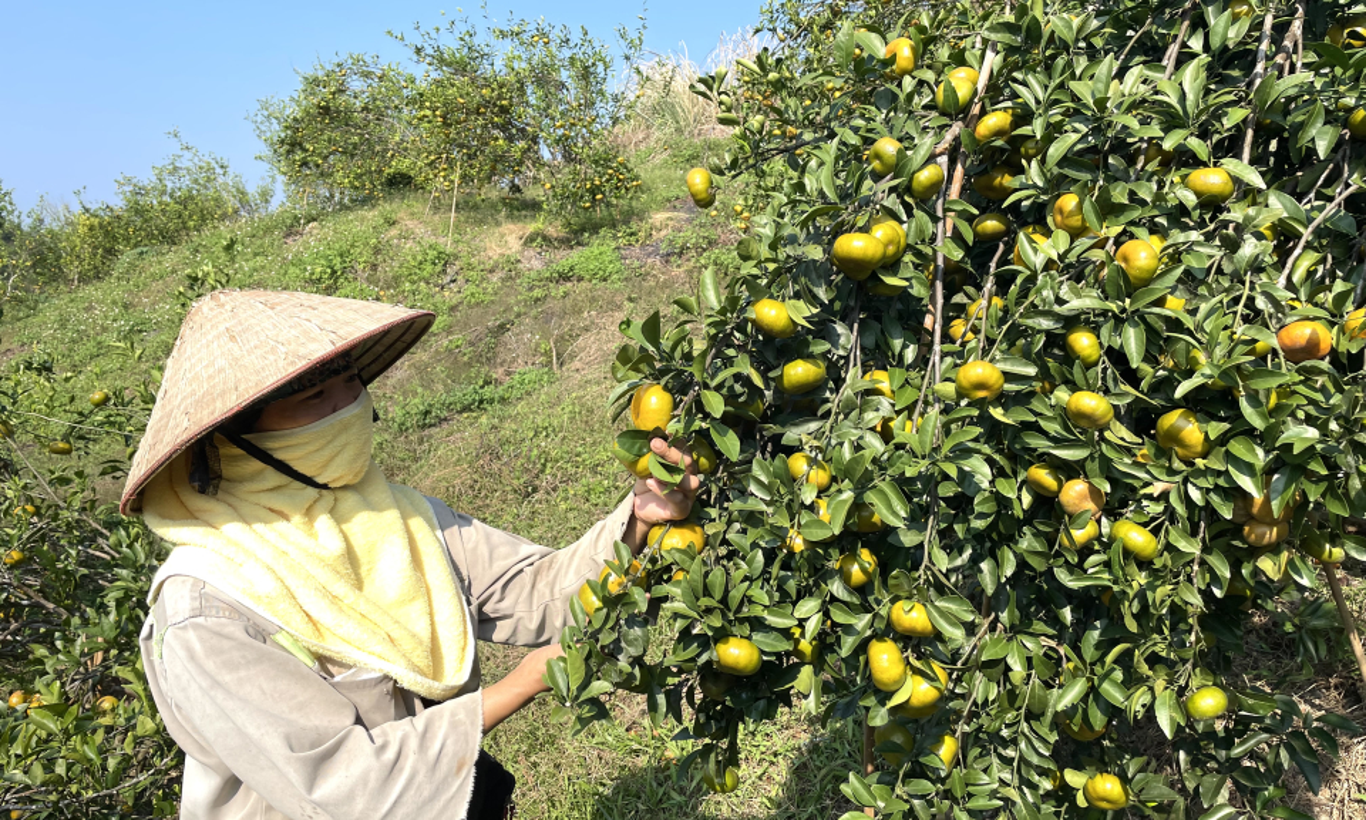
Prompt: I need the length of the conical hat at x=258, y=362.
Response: 43 centimetres

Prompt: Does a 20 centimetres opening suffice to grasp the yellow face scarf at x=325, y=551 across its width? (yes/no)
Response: no

